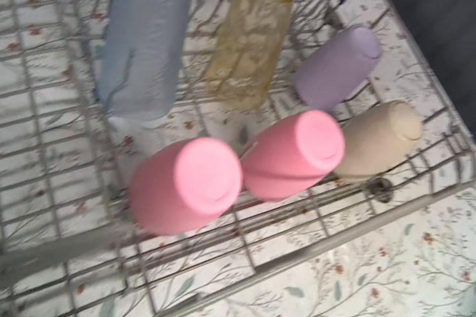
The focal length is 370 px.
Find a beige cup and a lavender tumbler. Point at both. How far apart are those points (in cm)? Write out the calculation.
Beige cup: at (381, 133), depth ≈ 42.6 cm
Lavender tumbler: at (340, 64), depth ≈ 47.2 cm
Difference across the image ≈ 9.0 cm
Depth difference = 47.2 - 42.6 = 4.6 cm
Straight-line distance = sqrt(difference across the image^2 + depth difference^2) = sqrt(9.0^2 + 4.6^2) = 10.1 cm
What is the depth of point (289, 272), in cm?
44.2
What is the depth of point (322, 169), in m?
0.358
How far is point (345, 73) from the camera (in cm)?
47.7
